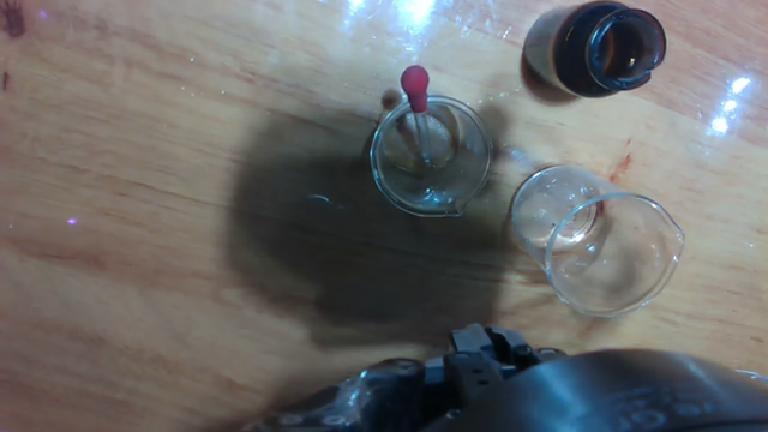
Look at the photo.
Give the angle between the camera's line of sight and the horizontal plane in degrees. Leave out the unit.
74
